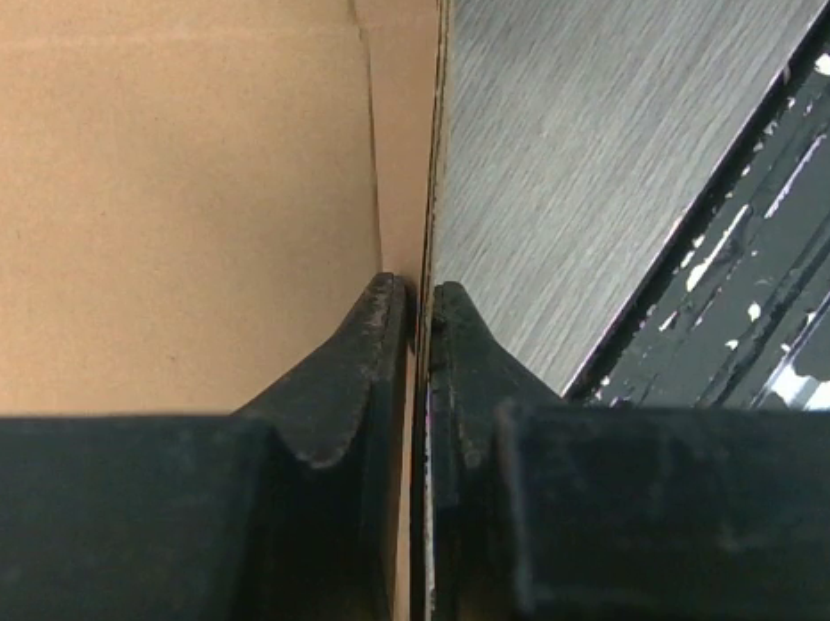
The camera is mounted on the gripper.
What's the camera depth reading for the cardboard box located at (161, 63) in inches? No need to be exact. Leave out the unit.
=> 6
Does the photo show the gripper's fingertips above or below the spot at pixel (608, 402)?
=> above
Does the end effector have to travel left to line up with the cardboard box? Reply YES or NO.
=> YES
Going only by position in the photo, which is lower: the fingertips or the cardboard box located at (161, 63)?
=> the fingertips
